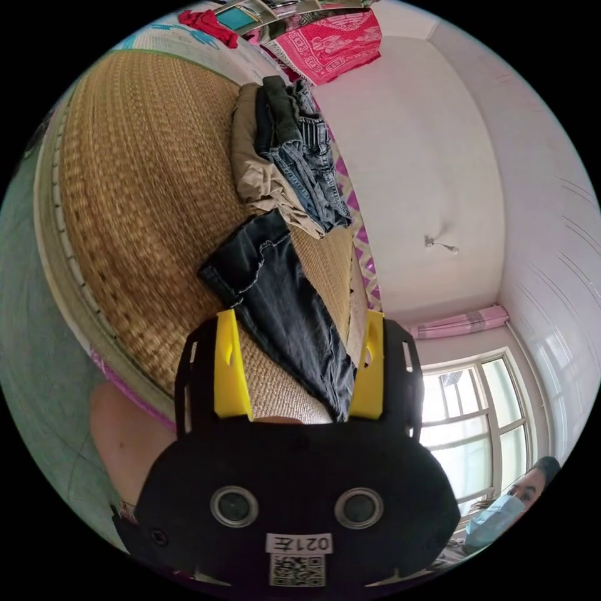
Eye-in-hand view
Relative to the camera, is pixel x=229, y=186 farther off than pixel x=303, y=250? True or false?

false

Find the distance between pixel x=344, y=220 and the camera.

about 2.1 ft

closest to cam between pixel x=361, y=260 and pixel x=350, y=240?

pixel x=350, y=240

I'd like the distance from the camera to pixel x=429, y=277.

about 8.2 ft

Please report the distance between the lens and pixel x=380, y=254.

about 8.3 ft

how far pixel x=350, y=240 from pixel x=303, y=250

about 5.5 ft

Please estimate how far pixel x=229, y=186 lies from pixel x=380, y=254.

about 8.9 ft

